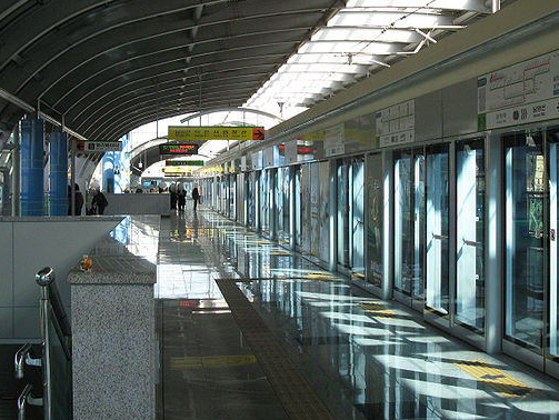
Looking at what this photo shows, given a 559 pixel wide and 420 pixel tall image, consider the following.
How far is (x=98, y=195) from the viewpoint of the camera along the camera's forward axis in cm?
2644

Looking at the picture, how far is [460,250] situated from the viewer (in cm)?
768

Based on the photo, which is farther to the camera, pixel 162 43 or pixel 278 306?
pixel 162 43

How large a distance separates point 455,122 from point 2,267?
5.04m

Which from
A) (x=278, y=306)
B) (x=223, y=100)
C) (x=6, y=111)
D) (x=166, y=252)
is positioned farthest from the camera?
(x=223, y=100)

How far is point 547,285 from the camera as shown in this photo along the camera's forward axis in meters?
6.09

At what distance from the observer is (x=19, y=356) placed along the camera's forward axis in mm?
4048

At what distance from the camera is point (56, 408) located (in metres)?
3.98

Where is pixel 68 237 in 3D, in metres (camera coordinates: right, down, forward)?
(-2.26, 0.28, 7.78)

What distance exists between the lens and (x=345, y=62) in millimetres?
23054

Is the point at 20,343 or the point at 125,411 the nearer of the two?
the point at 125,411

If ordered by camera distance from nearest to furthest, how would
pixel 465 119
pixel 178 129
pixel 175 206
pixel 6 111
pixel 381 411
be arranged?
pixel 381 411 < pixel 465 119 < pixel 6 111 < pixel 178 129 < pixel 175 206

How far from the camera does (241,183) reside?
30741 millimetres

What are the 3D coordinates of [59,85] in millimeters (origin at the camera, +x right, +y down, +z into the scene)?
(-6821, -3891, 22235)

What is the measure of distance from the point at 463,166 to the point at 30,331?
16.3 ft

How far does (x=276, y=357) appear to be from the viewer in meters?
6.71

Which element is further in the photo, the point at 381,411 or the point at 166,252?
the point at 166,252

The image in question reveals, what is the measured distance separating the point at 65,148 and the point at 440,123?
47.9 feet

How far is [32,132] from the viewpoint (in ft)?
52.4

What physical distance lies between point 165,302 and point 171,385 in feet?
13.1

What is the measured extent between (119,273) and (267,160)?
59.6 ft

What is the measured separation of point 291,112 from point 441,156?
31499mm

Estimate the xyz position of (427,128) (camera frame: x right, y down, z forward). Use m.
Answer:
(1.73, -0.96, 8.25)
